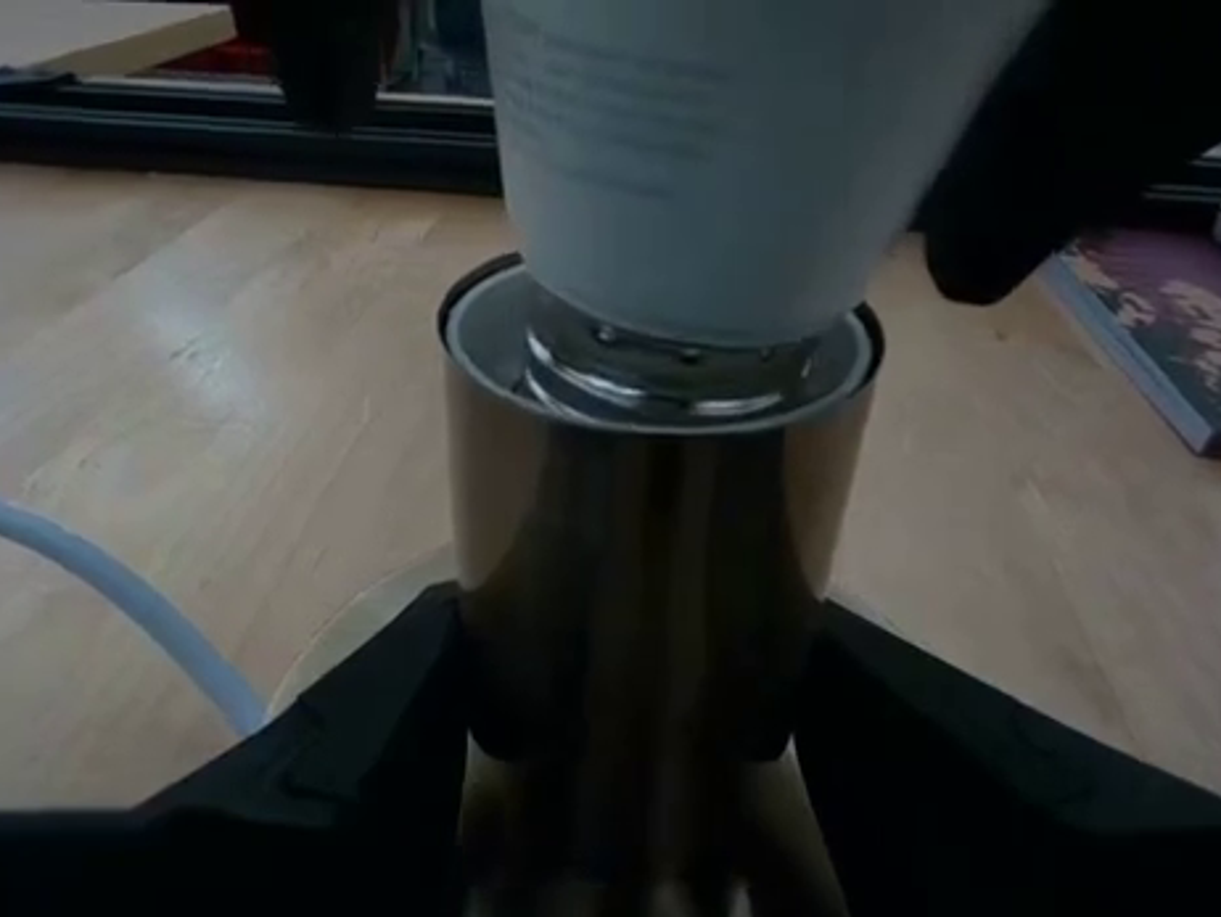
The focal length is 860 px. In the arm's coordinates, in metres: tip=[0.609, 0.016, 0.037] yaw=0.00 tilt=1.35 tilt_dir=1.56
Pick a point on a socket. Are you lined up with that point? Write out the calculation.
Socket: at (659, 553)
Going straight down, the gripper lands at: (612, 793)
Error right in the image ≈ -0.002 m
Error up in the image ≈ -0.025 m (measured parallel to the ground, though from here the point appears above the landing spot)
Image right, in the arm's axes = (cos(yaw), sin(yaw)) = (cos(0.00), sin(0.00)) = (1.000, 0.000)
Image up, in the arm's axes = (-sin(yaw), cos(yaw)) = (0.000, 1.000)
Move = error right × image right + error up × image up = -0.002 × (1.000, 0.000) + (-0.025) × (0.000, 1.000) = (-0.002, -0.025) m
Goal = tip + move = (0.609, 0.016) + (-0.002, -0.025) = (0.607, -0.009) m
Length of the move = √((-0.002)² + (-0.025)²) = 0.025 m
Lined up (within 0.02 m)? 0.025 ≥ 0.02, so no
